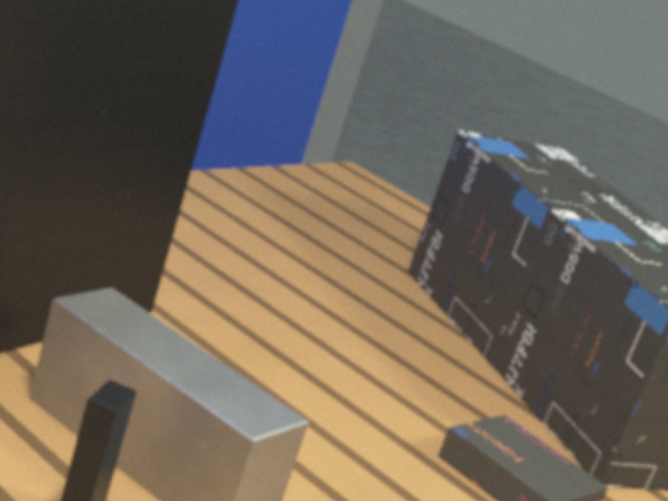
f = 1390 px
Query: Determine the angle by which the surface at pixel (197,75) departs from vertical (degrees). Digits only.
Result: 0
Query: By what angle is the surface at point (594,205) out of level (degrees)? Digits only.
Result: 0
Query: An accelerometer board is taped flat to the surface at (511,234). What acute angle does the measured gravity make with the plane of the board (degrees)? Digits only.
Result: 0
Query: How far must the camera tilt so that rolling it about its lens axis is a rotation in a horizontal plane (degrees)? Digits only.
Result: 70
